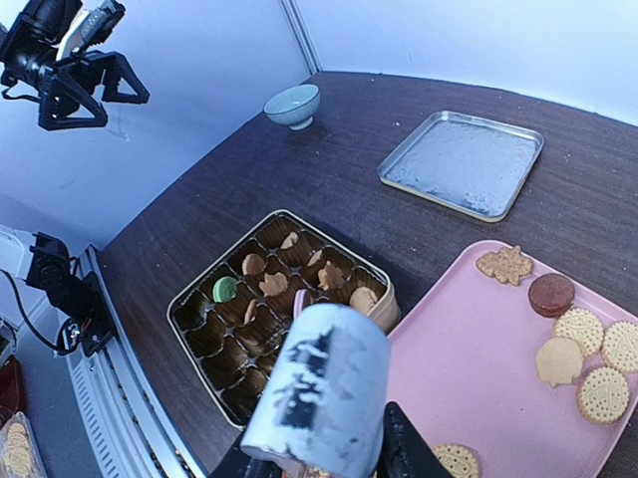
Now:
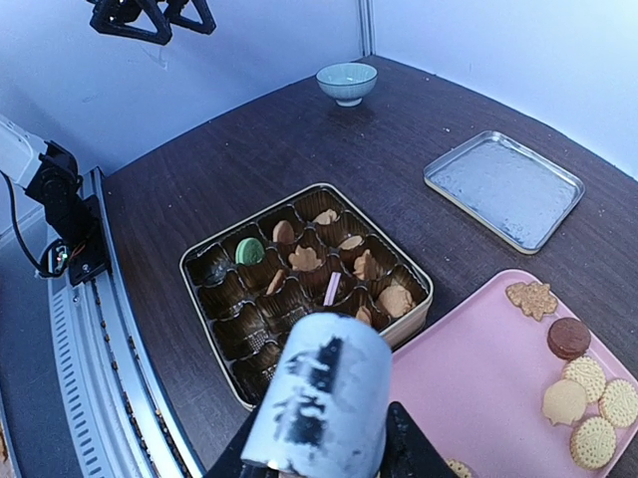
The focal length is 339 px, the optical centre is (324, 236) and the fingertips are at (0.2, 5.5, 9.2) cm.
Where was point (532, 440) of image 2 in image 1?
[535, 408]
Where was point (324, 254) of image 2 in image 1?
[288, 275]
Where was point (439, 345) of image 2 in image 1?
[417, 333]
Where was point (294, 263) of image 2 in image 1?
[265, 290]
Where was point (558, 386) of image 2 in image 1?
[549, 347]
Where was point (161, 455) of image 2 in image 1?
out of view
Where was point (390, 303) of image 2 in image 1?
[359, 305]
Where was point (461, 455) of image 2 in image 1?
[459, 439]
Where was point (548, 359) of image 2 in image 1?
[535, 322]
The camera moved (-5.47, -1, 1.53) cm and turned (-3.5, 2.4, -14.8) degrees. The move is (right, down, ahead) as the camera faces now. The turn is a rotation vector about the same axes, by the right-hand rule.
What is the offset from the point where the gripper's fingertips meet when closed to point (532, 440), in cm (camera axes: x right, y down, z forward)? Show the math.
Match in image 1: (535, 408)
Lens distortion: too large to triangulate
Depth by eye ≈ 21.0 cm
Right of the camera ≈ 17.5 cm
Down from the camera ≈ 17.1 cm
Offset = (right, down, depth) - fingertips = (17.5, 17.1, 21.0) - (0.2, 5.5, 9.2) = (17.3, 11.6, 11.8) cm
Between the fingers? no
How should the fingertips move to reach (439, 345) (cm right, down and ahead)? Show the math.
Match in image 1: (417, 333)
Lens distortion: too large to triangulate
Depth by eye ≈ 28.3 cm
Right of the camera ≈ 10.4 cm
Down from the camera ≈ 9.8 cm
Offset = (right, down, depth) - fingertips = (10.4, 9.8, 28.3) - (0.2, 5.5, 9.2) = (10.2, 4.3, 19.1) cm
Between the fingers? no
